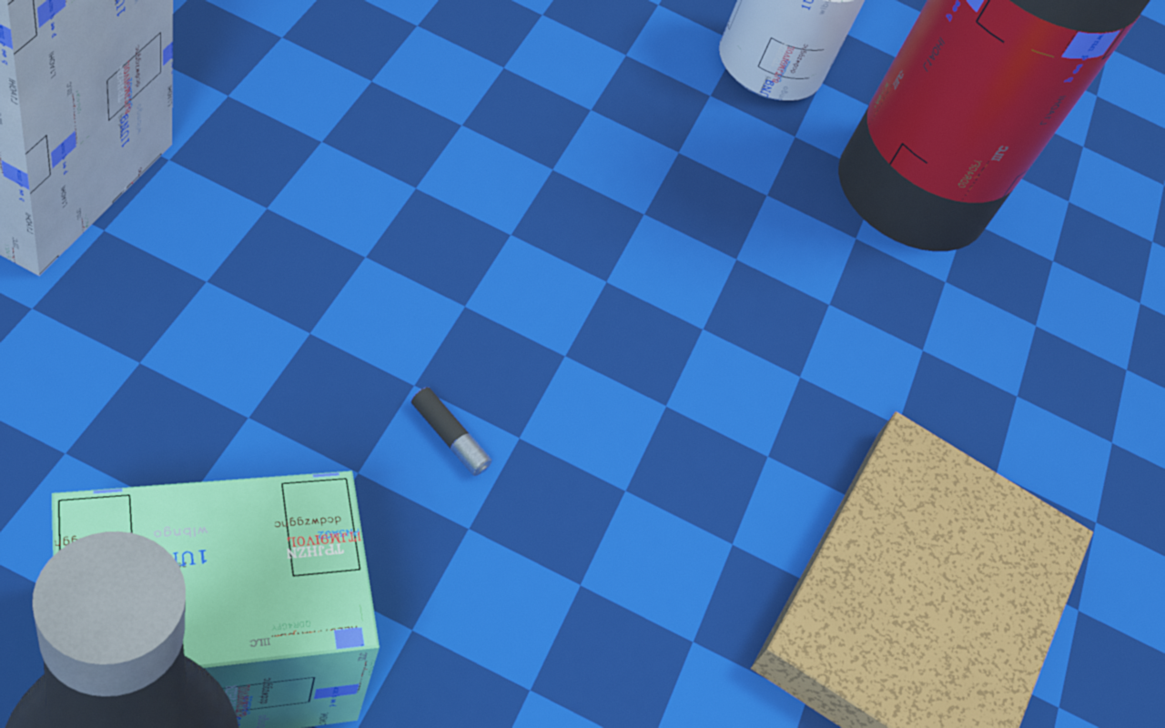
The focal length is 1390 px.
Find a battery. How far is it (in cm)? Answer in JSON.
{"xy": [451, 431], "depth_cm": 59.4}
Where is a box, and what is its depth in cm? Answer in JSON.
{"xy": [926, 593], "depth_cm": 59.0}
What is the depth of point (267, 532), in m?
0.482
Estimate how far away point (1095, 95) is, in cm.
85.5
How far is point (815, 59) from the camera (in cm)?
75.2
